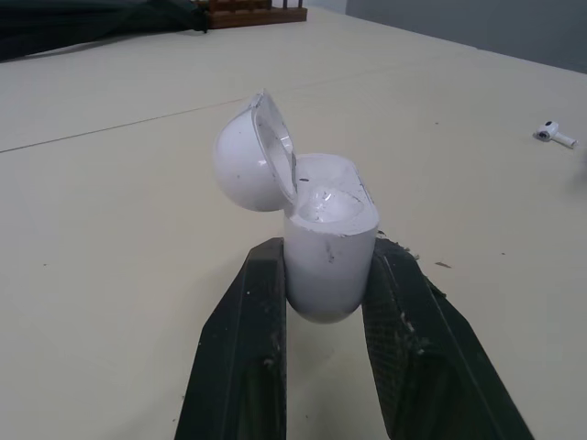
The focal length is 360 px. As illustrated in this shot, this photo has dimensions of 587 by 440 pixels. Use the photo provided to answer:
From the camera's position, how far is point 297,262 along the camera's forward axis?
0.253 ft

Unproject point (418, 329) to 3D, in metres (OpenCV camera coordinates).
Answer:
(0.021, 0.019, 0.062)

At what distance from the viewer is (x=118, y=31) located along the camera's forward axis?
0.475 m

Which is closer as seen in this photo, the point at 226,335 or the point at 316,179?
the point at 226,335

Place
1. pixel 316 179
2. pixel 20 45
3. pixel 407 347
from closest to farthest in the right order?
pixel 407 347 → pixel 316 179 → pixel 20 45

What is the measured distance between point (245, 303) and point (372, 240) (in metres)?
0.029

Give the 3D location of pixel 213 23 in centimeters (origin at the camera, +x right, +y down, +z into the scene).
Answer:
(-12.9, -31.0, 55.6)

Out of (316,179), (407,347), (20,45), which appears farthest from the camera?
(20,45)

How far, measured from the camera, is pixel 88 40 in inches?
17.38

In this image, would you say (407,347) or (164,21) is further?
(164,21)

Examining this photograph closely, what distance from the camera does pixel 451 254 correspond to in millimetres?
176

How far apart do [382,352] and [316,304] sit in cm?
1.7

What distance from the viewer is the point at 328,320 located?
8.3 cm

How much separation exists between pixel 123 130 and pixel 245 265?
238 mm

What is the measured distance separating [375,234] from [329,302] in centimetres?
1.8

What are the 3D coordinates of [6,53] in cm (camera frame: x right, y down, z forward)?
(-31.0, -18.0, 37.9)

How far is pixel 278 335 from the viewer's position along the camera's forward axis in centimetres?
6.2

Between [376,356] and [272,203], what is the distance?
0.126 feet

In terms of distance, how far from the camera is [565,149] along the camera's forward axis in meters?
0.290

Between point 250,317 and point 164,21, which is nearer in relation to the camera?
point 250,317

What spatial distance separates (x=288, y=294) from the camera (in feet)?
0.276

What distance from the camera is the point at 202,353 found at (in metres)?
0.061
